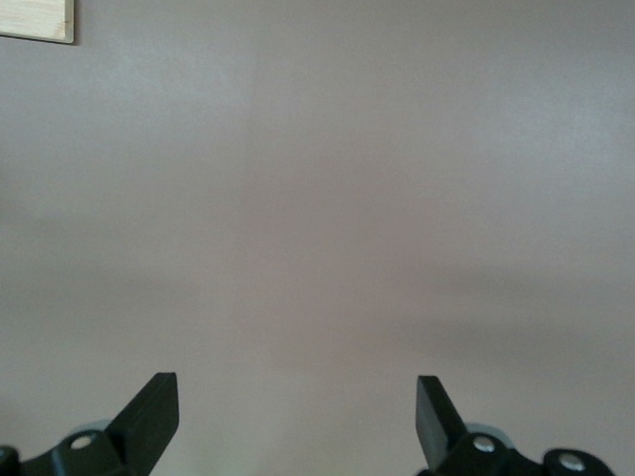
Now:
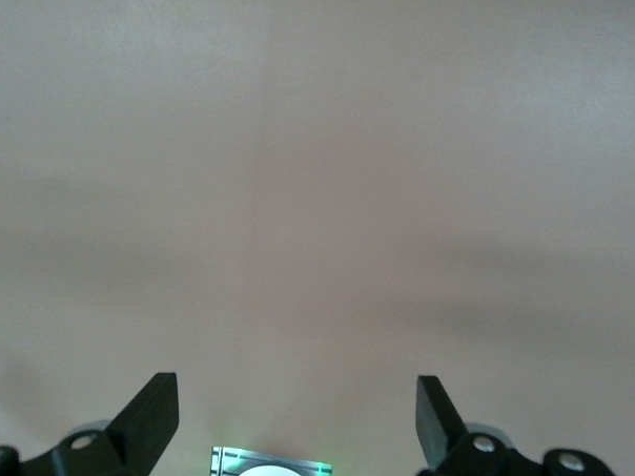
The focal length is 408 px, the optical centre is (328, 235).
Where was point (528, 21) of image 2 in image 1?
[497, 64]
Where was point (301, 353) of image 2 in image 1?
[290, 389]
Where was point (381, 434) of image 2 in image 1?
[373, 471]
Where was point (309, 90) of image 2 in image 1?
[292, 132]
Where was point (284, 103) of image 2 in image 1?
[268, 144]
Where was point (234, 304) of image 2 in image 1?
[223, 341]
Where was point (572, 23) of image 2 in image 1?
[538, 66]
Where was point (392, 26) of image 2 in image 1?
[369, 71]
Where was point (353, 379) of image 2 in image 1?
[343, 415]
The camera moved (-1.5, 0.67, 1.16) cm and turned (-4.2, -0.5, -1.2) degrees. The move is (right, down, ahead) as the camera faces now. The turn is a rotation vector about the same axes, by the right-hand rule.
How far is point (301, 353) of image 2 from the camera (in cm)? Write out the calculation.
Match in image 1: (290, 389)
Lens distortion: small
Corrected for the turn = (290, 389) rotated by (4.2, 0.5, 1.2) degrees = (292, 355)
Disparity in x = 292 − 301 = -9 px, too small to triangulate
Estimated depth ≈ 60.7 cm
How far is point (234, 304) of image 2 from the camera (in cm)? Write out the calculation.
Match in image 1: (223, 341)
Lens distortion: small
Corrected for the turn = (223, 341) rotated by (4.2, 0.5, 1.2) degrees = (227, 307)
Disparity in x = 227 − 234 = -7 px, too small to triangulate
Estimated depth ≈ 58.9 cm
